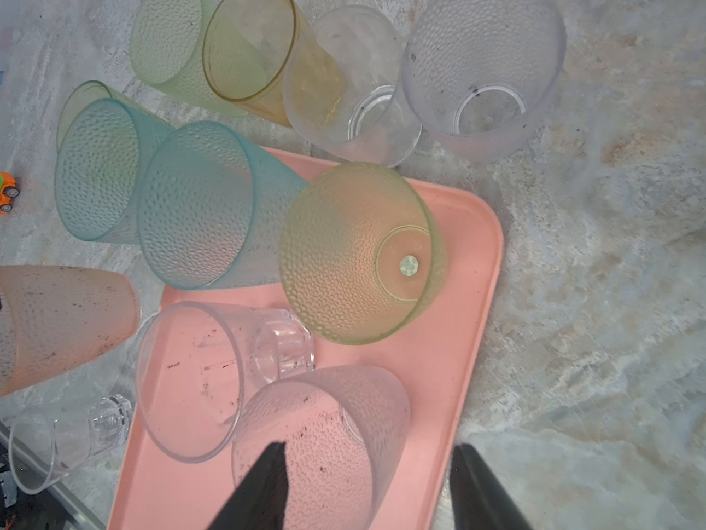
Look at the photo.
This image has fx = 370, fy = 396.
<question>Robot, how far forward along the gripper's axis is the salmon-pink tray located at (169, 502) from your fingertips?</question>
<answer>5.5 in along the approach axis.</answer>
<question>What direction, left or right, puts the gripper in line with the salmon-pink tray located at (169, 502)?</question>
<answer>Left, as far as I can tell.</answer>
